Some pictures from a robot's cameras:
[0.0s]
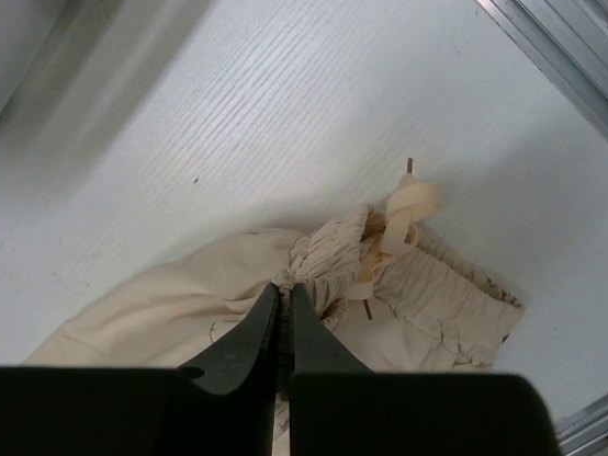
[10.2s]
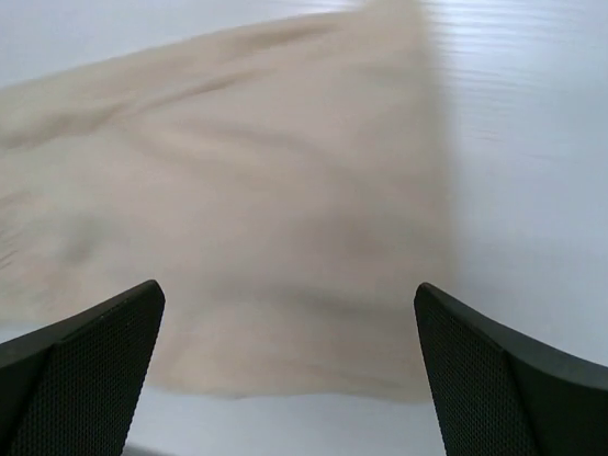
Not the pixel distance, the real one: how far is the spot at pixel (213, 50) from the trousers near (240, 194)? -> ~9.6 centimeters.
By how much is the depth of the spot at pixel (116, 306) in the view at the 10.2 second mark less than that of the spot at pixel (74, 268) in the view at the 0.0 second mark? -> 21.2 centimeters.
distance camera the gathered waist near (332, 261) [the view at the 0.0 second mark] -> ~19.3 centimeters.
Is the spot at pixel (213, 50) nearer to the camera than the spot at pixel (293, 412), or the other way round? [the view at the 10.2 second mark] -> The spot at pixel (213, 50).
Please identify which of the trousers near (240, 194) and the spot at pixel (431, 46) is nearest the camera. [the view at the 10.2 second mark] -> The spot at pixel (431, 46).
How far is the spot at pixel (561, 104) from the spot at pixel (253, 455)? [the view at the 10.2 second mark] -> ~33.9 centimeters.
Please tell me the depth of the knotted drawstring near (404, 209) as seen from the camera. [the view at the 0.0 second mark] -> ~24.6 centimeters.
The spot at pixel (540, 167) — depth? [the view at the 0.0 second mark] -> ~25.1 centimeters.
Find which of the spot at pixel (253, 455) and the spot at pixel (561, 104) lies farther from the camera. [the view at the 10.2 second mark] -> The spot at pixel (253, 455).
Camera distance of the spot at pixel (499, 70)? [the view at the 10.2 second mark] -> ~24.7 centimeters.
